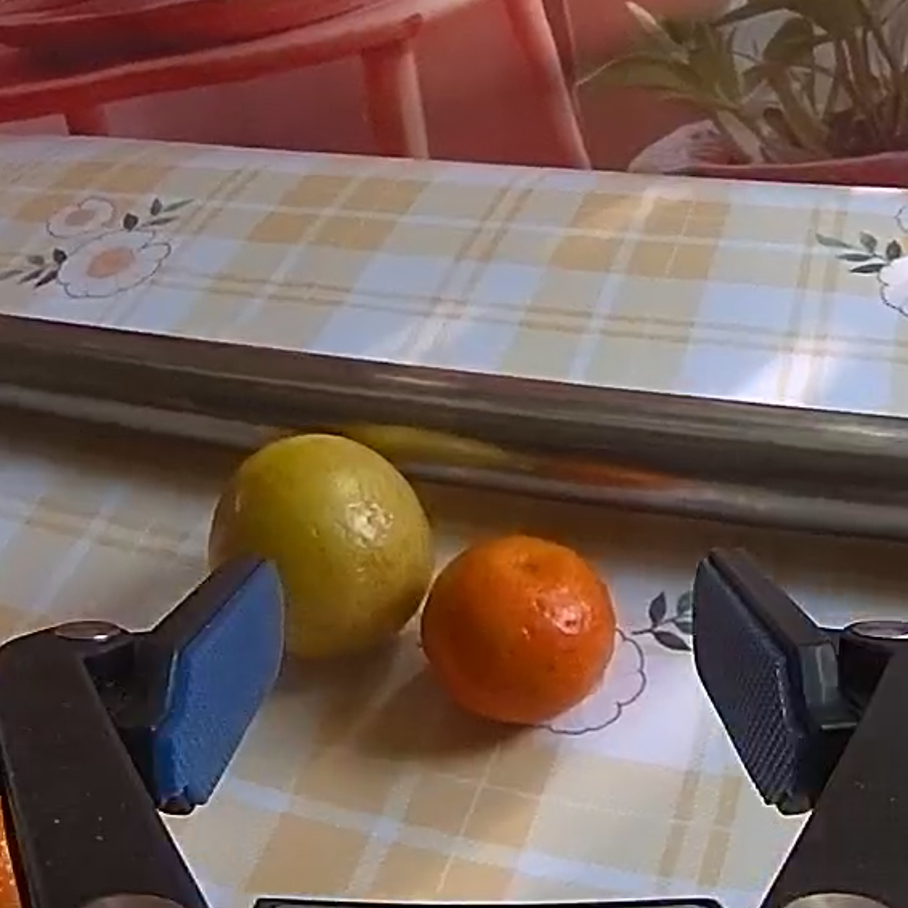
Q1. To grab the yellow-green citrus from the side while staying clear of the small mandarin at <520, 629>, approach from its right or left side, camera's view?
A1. left

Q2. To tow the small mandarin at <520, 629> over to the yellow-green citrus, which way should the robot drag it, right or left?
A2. left

